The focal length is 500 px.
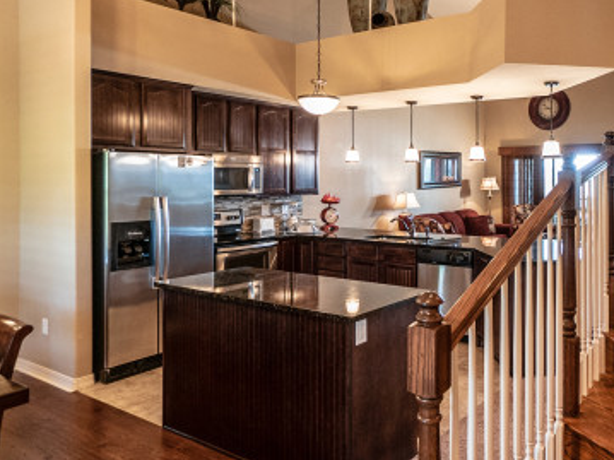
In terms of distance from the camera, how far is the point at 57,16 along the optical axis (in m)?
4.32

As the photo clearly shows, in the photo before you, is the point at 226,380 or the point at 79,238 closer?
the point at 226,380

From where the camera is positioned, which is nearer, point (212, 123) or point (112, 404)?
point (112, 404)

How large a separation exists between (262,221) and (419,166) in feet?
11.3

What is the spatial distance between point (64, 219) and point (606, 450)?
13.2 ft

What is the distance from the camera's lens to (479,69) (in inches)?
147

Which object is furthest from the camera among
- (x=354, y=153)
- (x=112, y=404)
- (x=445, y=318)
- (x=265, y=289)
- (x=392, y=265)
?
(x=354, y=153)

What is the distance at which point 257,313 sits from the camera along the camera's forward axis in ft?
9.68

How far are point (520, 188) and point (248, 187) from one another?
5720 millimetres

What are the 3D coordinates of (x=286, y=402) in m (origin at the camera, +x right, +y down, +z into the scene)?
(-0.04, 0.88, 2.84)

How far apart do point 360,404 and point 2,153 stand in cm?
370

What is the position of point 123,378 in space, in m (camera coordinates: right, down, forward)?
(-1.28, 1.12, 4.61)

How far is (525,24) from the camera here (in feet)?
10.2

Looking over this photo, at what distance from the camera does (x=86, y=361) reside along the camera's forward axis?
451cm

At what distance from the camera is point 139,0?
4810 mm

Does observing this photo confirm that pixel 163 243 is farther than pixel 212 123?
No

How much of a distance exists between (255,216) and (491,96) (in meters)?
2.97

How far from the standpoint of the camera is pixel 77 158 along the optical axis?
4.29 m

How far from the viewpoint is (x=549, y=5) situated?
121 inches

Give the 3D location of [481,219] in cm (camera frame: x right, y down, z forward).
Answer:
(306, -18, 821)

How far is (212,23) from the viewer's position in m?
5.21

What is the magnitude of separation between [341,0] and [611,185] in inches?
229

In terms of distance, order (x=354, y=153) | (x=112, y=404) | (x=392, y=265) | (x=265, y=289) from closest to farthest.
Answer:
(x=265, y=289)
(x=112, y=404)
(x=392, y=265)
(x=354, y=153)
